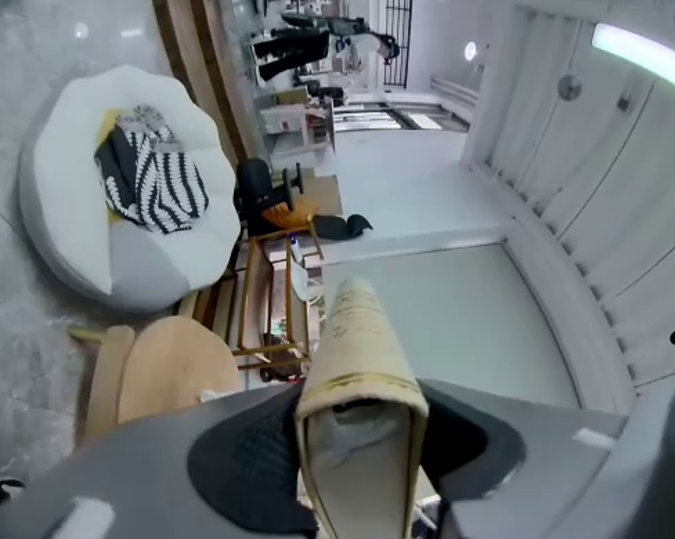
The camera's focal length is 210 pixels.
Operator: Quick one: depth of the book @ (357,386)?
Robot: 0.2 feet.
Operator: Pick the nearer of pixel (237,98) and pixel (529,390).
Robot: The closer one is pixel (529,390).
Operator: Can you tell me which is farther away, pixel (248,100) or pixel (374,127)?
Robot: The farther one is pixel (374,127).
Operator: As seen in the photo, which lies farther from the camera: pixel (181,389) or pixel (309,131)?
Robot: The more distant is pixel (309,131).
